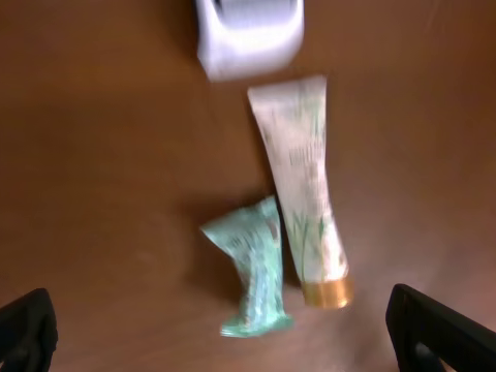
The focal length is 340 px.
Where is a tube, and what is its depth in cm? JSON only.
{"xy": [287, 103], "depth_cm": 29.9}
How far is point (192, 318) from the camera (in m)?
0.31
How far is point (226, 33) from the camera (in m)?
0.26
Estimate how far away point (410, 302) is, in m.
0.08
